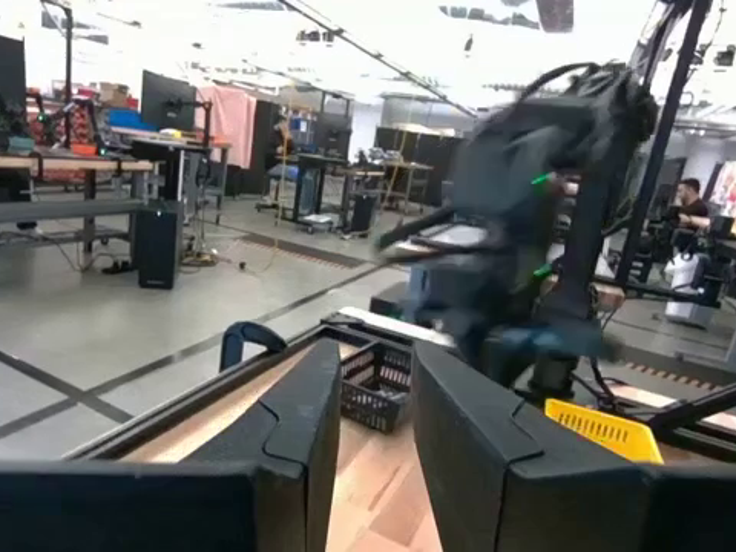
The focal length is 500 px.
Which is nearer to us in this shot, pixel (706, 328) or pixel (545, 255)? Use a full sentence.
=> Comparing how far pixel (706, 328) and pixel (545, 255) are from the camera, the nearer is pixel (545, 255).
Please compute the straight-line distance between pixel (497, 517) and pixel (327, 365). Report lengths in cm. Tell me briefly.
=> The estimated distance from pixel (327, 365) to pixel (497, 517) is 3.8 centimeters.
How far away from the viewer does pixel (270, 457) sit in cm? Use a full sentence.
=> As far as I can tell, pixel (270, 457) is 5.8 centimeters from the camera.
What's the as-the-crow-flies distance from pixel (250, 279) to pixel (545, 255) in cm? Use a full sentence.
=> The real-world distance between pixel (250, 279) and pixel (545, 255) is approximately 402.5 centimeters.
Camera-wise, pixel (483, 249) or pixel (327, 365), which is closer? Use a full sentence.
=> Between pixel (483, 249) and pixel (327, 365), the lens is nearest to pixel (327, 365).
